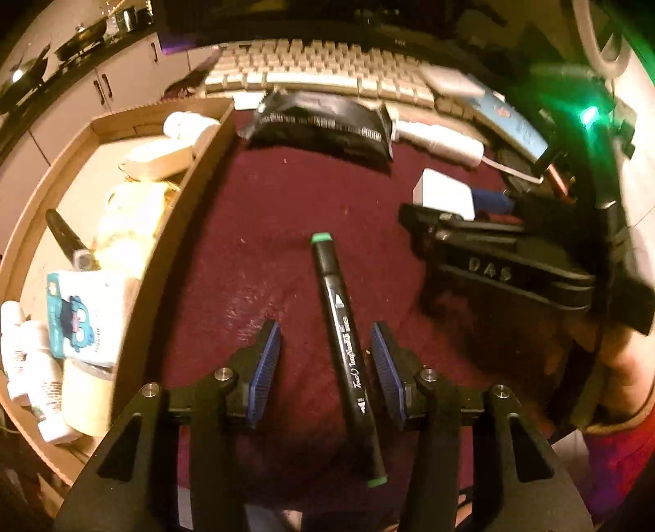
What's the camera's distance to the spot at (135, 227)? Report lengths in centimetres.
11.9 cm
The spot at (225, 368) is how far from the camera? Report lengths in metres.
0.078 m
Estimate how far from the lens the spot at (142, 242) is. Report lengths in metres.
0.120 m
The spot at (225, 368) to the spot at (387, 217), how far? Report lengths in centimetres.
14.9 cm
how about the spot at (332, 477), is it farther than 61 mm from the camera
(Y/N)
Y
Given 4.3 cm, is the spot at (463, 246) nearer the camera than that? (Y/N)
N
